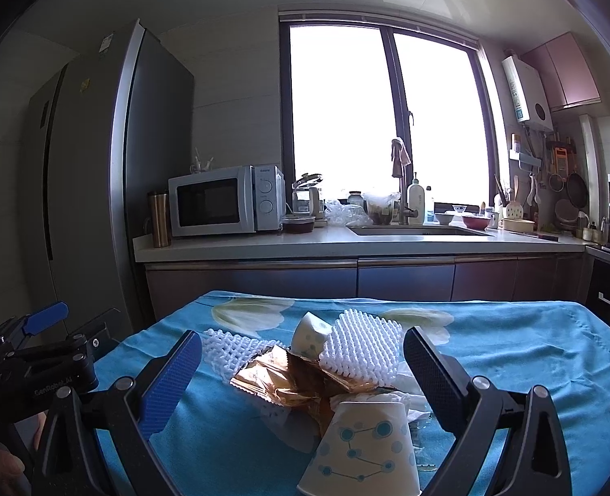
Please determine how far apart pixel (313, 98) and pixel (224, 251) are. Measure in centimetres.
Between pixel (313, 98) and pixel (224, 251), the distance is 106.1 centimetres.
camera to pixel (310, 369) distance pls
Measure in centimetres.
Measured from the camera, pixel (310, 369) is 21.3 centimetres away.
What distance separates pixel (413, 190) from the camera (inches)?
Pixel (413, 190) lies at roughly 44.9 inches from the camera.
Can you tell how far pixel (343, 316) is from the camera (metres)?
The camera is separated from pixel (343, 316) by 0.284 metres.
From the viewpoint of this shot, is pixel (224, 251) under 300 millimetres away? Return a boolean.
False
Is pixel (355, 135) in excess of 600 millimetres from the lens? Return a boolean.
True
